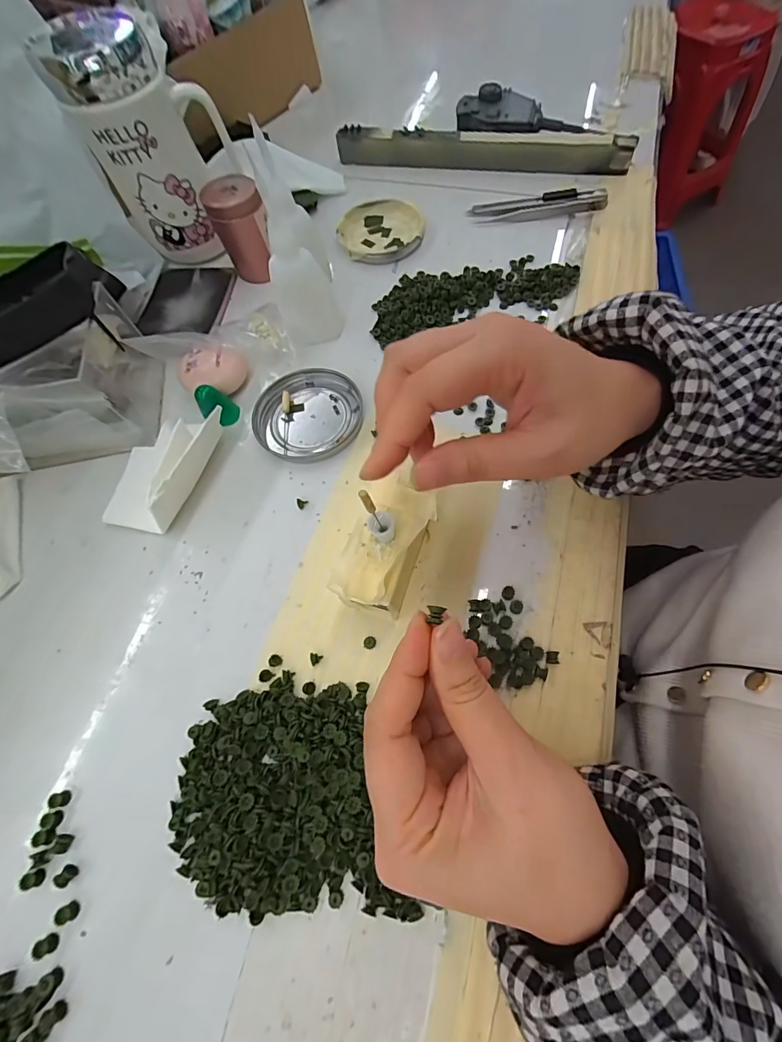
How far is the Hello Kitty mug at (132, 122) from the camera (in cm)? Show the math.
Edges: (66, 14), (220, 256)
Physical span ≈ 23.0 cm
Span in pixels = √((220 − 66)² + (256 − 14)²) = 287 px
Focal length ≈ 420 px
Distance from the camera = focal length × physical span ÷ span in pixels = 420 × 23.0 ÷ 287 = 33.7 cm
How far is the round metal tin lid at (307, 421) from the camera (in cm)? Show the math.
Edges: (251, 416), (363, 416)
Physical span ≈ 8.3 cm
Span in pixels = 363 − 251 = 112 px
Distance from the camera = focal length × physical span ÷ span in pixels = 420 × 8.3 ÷ 112 = 31.1 cm
